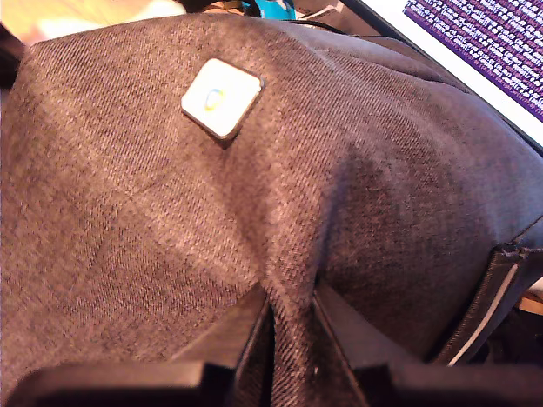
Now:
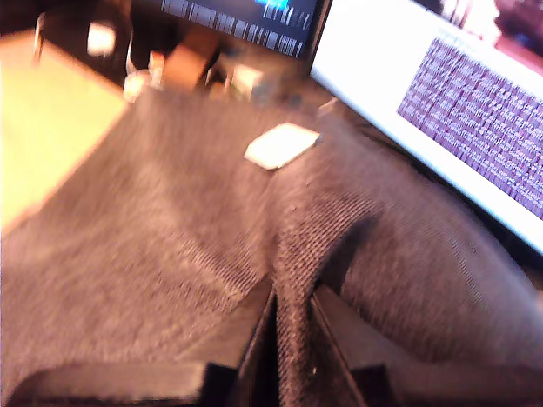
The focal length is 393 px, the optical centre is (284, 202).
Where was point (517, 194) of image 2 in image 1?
[528, 103]
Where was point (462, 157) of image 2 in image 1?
[472, 63]
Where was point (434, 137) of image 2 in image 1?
[443, 40]
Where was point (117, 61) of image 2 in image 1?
out of view
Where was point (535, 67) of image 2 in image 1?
out of view
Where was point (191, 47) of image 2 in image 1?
out of view
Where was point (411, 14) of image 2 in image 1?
out of view
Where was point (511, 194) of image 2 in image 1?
[522, 103]
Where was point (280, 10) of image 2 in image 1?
out of view
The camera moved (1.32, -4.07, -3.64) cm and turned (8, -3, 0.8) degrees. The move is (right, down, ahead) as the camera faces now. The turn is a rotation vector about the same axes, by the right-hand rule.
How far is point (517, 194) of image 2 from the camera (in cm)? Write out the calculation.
In image 1: (528, 103)
Lens distortion: small
Corrected for the turn = (528, 103) rotated by (-8, 3, -0.8) degrees = (550, 154)
Parallax in y = 154 - 194 = -40 px
Pixels from centre = 154 - 202 = -48 px
Depth = (focal length * move down - pixels from centre * move ahead) / parallax = (393 * (-4.07) - (-48) * (-3.64)) / (-40) = (-1599.51 - 174.72) / (-40) = -1774.23 / (-40) = 44.4 cm
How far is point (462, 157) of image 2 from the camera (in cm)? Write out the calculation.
In image 1: (472, 63)
Lens distortion: small
Corrected for the turn = (472, 63) rotated by (-8, 3, -0.8) degrees = (488, 117)
Parallax in y = 117 - 157 = -40 px
Pixels from centre = 117 - 202 = -85 px
Depth = (focal length * move down - pixels from centre * move ahead) / parallax = (393 * (-4.07) - (-85) * (-3.64)) / (-40) = (-1599.51 - 309.4) / (-40) = -1908.91 / (-40) = 47.7 cm
